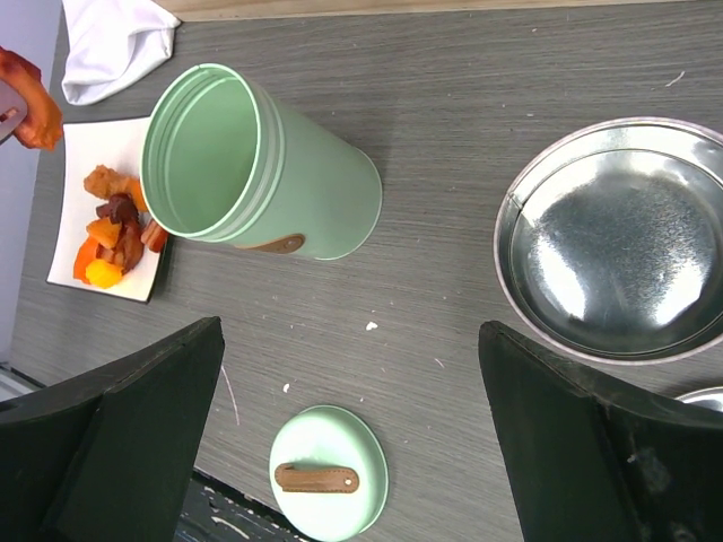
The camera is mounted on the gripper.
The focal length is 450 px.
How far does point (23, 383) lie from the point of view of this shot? Around 63.9 cm.
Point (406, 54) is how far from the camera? Around 37.5 cm.
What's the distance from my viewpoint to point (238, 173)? Around 35.0 cm.
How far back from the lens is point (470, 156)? Around 34.4 cm.
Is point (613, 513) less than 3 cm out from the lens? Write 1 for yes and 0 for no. 0
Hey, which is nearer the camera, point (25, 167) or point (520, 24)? Point (520, 24).
